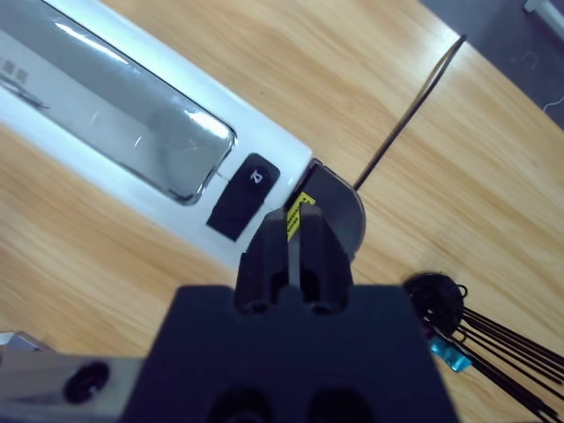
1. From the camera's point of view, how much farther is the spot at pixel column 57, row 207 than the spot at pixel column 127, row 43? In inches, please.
7.7 inches.
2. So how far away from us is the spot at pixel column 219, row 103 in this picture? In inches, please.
5.7 inches.
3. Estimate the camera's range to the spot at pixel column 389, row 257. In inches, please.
15.2 inches.
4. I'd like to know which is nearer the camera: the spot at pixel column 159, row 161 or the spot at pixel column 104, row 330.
The spot at pixel column 159, row 161.
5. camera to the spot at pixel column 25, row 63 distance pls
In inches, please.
5.1 inches.
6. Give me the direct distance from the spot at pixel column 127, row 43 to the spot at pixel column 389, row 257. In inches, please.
14.6 inches.
